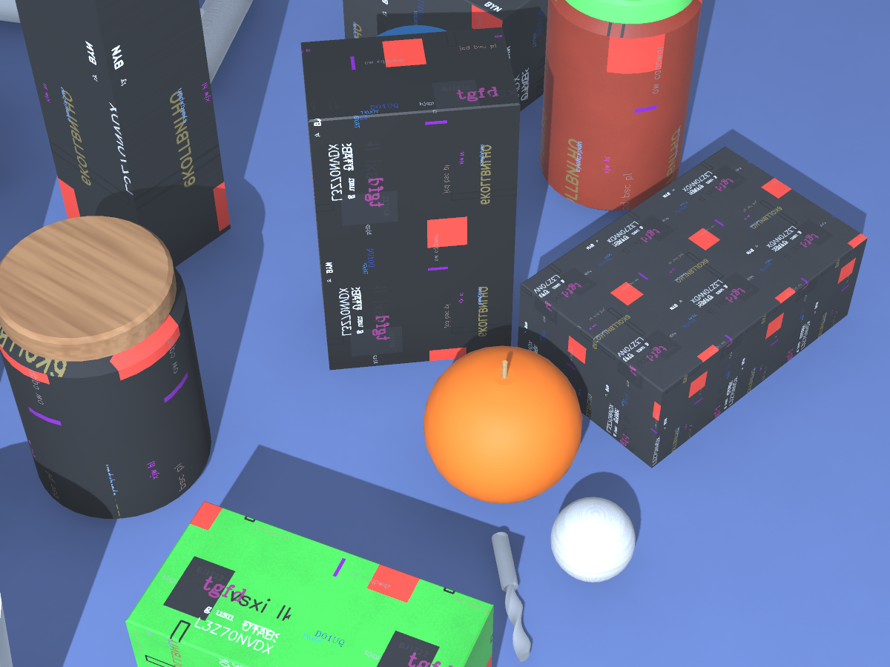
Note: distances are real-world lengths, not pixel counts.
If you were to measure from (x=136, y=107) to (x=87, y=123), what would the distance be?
3.6 cm

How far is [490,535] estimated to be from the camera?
79.1 centimetres

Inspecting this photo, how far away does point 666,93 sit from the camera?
88.2cm

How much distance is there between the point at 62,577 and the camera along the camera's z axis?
77.5 cm

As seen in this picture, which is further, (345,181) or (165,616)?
(345,181)

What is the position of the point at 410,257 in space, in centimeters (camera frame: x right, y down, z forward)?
(-1.7, -3.8, 80.7)

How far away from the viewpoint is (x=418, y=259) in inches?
31.83

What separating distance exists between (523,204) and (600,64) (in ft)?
0.381

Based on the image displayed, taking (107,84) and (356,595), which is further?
(107,84)

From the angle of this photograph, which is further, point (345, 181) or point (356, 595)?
point (345, 181)

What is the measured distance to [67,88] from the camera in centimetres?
83.7

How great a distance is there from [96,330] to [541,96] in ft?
1.323

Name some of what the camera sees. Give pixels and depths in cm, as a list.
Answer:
- ball (592,539): 74.5 cm

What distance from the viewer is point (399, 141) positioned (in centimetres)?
75.1

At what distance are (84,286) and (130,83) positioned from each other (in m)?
0.136

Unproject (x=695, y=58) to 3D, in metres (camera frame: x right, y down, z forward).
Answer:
(0.160, -0.176, 1.041)

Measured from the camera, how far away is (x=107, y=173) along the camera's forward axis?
0.862m

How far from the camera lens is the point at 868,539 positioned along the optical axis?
0.788 meters
